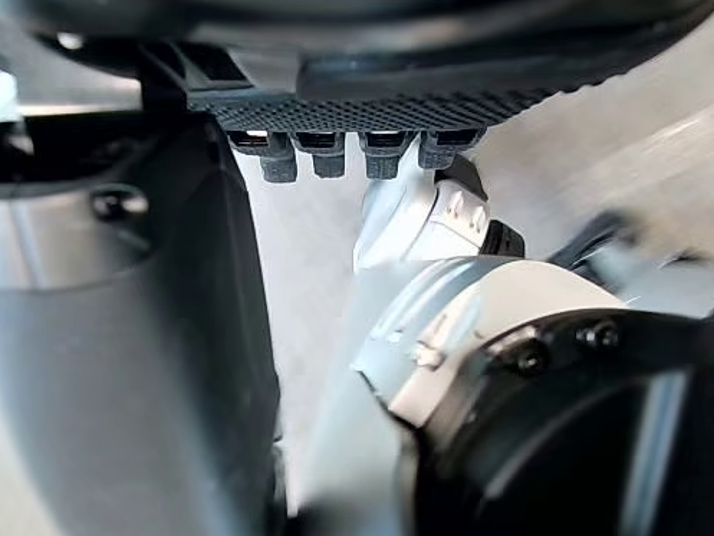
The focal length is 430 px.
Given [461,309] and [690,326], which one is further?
[461,309]

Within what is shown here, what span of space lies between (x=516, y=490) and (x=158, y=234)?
62 mm

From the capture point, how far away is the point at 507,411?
7.4 cm

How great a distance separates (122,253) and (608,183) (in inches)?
25.99

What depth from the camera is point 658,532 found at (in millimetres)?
64

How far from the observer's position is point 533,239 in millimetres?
613

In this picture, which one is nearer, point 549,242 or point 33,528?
point 549,242

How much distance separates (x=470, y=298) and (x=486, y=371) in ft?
0.07

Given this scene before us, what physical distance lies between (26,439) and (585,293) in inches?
4.13

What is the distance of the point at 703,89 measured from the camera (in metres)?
0.55

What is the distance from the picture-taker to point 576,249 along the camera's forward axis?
1.994 feet

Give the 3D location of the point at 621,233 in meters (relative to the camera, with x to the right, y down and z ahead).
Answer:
(0.358, -0.047, 0.592)

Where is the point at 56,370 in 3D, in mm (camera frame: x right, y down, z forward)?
(-31, 10, 44)

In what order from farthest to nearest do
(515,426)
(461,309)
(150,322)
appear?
(461,309) > (515,426) > (150,322)

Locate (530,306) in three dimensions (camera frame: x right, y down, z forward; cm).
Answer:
(3.8, 0.8, 9.5)

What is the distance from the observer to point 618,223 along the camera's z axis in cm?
59.2

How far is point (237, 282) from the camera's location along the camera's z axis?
0.191ft

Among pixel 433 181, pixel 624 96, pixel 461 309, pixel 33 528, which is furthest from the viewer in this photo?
pixel 33 528

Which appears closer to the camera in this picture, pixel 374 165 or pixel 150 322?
pixel 150 322

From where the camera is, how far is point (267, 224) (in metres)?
0.67

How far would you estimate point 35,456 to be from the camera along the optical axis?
48 millimetres

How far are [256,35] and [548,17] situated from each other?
0.106 feet

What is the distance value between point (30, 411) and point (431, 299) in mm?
80
